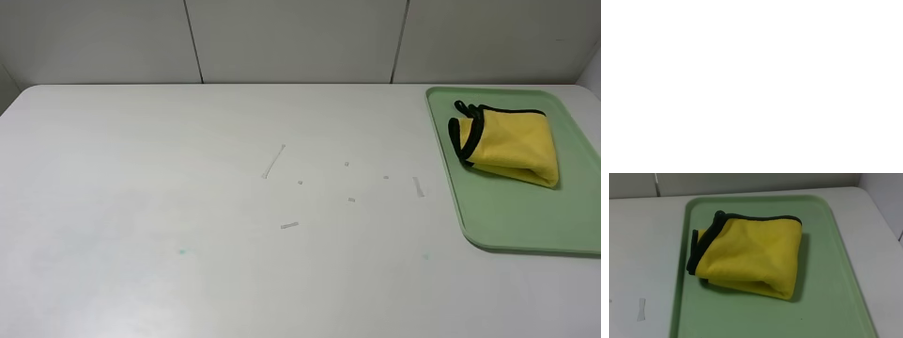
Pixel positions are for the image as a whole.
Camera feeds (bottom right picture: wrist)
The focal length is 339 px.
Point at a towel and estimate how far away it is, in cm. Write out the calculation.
Pixel: (751, 260)
Endpoints: (691, 240), (797, 259)
Apparent size = √((797 - 691)² + (259 - 240)²) = 108 px
Real size ≈ 16.3 cm
Distance from the camera = focal length · real size / apparent size = 339 · 16.3 / 108 = 51.2 cm
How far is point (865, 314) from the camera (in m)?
0.46
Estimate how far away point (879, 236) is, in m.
0.57
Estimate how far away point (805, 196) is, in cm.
63.3
